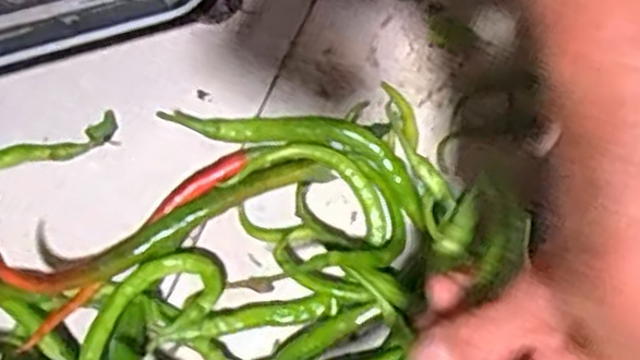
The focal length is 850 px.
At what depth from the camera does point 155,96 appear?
0.592 meters

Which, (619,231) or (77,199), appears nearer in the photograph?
(619,231)

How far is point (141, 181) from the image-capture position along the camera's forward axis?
58.1 centimetres

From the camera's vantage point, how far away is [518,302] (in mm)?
309

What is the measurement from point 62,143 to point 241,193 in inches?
5.22

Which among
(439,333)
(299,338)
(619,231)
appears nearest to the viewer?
(619,231)

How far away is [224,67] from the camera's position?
1.947 feet

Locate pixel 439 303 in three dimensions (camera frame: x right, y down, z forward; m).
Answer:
(0.051, 0.052, 0.358)

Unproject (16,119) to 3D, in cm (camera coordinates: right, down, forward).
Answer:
(-20.6, -4.2, 60.2)

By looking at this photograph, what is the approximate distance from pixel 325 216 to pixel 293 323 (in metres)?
0.073

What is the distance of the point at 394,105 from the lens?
0.569m

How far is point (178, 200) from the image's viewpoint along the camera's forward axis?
0.543 meters

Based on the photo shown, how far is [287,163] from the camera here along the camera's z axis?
0.544 meters

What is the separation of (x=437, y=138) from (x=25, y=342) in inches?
11.12

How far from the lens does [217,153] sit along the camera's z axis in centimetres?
58.3

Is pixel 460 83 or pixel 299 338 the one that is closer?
pixel 299 338

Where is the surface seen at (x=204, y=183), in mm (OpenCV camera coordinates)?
(-72, 2, 545)

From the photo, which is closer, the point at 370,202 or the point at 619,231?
the point at 619,231

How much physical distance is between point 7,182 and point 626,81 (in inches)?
19.11

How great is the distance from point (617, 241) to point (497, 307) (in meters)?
0.136

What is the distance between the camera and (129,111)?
593 mm

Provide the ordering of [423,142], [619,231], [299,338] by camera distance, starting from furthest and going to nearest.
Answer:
1. [423,142]
2. [299,338]
3. [619,231]

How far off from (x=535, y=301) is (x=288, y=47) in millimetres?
333
